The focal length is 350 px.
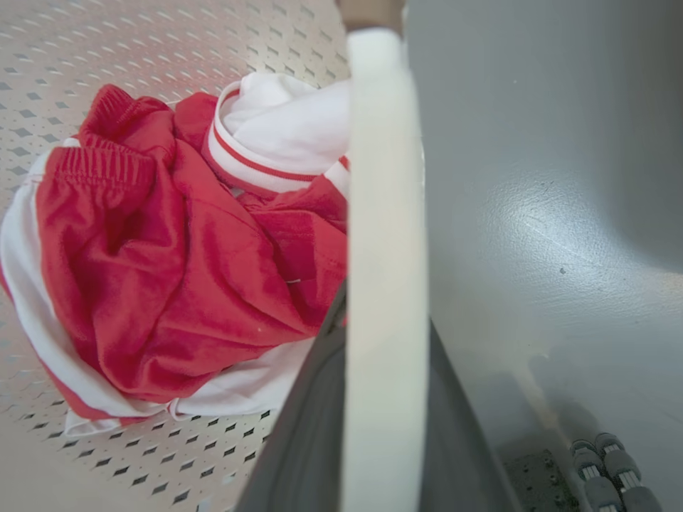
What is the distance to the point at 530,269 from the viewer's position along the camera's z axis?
0.307m

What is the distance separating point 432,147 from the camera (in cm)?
33.3

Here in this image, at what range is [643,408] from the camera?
0.279 m

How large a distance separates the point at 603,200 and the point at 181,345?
1.093ft

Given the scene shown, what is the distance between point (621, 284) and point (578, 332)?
0.181ft

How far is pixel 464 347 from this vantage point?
13.21 inches

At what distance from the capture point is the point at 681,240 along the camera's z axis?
258 millimetres

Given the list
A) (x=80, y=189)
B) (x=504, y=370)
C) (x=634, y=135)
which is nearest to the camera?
(x=80, y=189)

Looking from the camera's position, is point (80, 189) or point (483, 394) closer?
point (80, 189)

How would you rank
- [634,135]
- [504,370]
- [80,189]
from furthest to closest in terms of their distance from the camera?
1. [504,370]
2. [634,135]
3. [80,189]

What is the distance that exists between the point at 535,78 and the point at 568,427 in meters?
0.318

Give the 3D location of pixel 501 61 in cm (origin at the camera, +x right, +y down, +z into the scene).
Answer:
(14.4, -17.5, 29.9)

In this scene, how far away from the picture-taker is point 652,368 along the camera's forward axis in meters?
0.274

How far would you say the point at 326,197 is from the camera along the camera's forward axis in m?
0.167

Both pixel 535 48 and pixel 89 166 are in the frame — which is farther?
pixel 535 48

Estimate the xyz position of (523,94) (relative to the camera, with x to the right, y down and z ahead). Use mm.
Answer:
(163, -144, 296)

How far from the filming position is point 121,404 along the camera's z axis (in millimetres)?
181

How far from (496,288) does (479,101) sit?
0.574 feet

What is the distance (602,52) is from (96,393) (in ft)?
1.391

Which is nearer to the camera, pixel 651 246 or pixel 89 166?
pixel 89 166

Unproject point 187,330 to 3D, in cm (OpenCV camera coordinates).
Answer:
(-7.5, 3.7, 17.5)

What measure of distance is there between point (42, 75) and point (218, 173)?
13.4 centimetres

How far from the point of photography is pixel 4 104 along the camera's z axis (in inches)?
8.13
